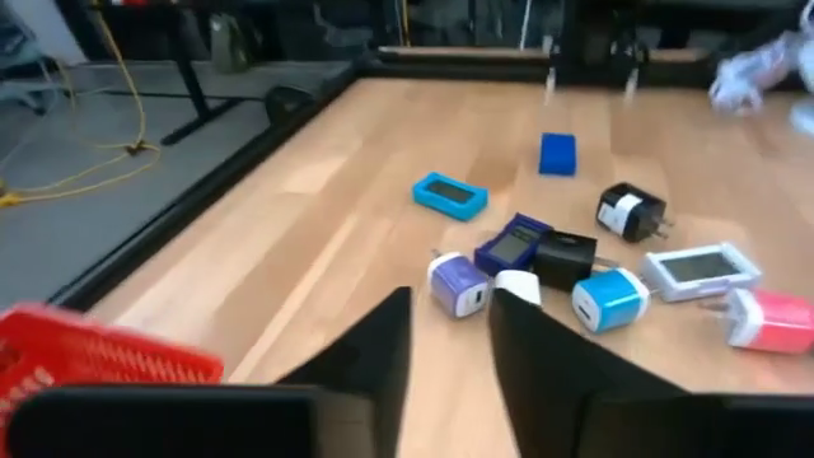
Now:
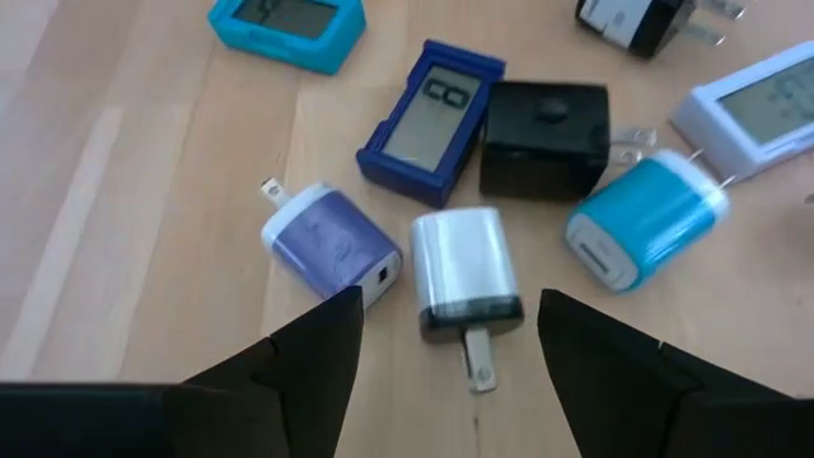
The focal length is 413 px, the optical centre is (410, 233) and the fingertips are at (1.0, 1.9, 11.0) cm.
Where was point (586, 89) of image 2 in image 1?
[587, 238]
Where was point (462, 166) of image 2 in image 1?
[524, 267]
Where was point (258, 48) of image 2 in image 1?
[432, 204]
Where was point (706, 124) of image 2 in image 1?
[652, 269]
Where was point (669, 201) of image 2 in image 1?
[618, 286]
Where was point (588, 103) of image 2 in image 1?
[586, 243]
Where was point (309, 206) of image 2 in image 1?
[451, 258]
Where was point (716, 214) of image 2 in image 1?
[642, 297]
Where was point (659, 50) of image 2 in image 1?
[638, 239]
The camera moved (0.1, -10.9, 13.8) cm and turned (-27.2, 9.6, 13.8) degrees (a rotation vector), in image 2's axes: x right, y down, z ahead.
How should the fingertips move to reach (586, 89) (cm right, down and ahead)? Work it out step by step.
Same point in image 1: (587, 238)
Lens distortion: small
Corrected for the turn = (587, 238) rotated by (27.2, -9.6, -13.8) degrees = (498, -5)
Disparity in y = -5 - 89 = -94 px
Pixels from centre = -5 - 233 = -238 px
Depth = (focal length * move down - pixels from centre * move ahead) / disparity = (413 * (-10.9) - (-238) * 13.8) / (-94) = (-4501.7 - (-3284.4)) / (-94) = -1217.3 / (-94) = 12.9 cm
Right of the camera = (x - centre x) * depth / focal length = (586 - 410) * 12.9 / 413 = 5.5 cm
Down from the camera = (y - centre y) * depth / focal length = (89 - 233) * 12.9 / 413 = -4.5 cm
From the fingertips = (right, down, depth) - fingertips = (5.5, -4.5, 12.9) - (1.0, 1.9, 11.0) = (4.5, -6.4, 1.9) cm
Would the fingertips close on that exact spot? no
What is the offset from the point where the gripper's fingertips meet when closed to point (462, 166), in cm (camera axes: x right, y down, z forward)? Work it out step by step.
Same point in image 1: (524, 267)
Lens distortion: small
Corrected for the turn = (524, 267) rotated by (27.2, -9.6, -13.8) degrees = (439, 43)
Disparity in y = 43 - 166 = -123 px
Pixels from centre = 43 - 233 = -190 px
Depth = (focal length * move down - pixels from centre * move ahead) / disparity = (413 * (-10.9) - (-190) * 13.8) / (-123) = (-4501.7 - (-2622)) / (-123) = -1879.7 / (-123) = 15.3 cm
Right of the camera = (x - centre x) * depth / focal length = (462 - 410) * 15.3 / 413 = 1.9 cm
Down from the camera = (y - centre y) * depth / focal length = (166 - 233) * 15.3 / 413 = -2.5 cm
From the fingertips = (right, down, depth) - fingertips = (1.9, -2.5, 15.3) - (1.0, 1.9, 11.0) = (0.9, -4.4, 4.3) cm
Would the fingertips close on that exact spot? no
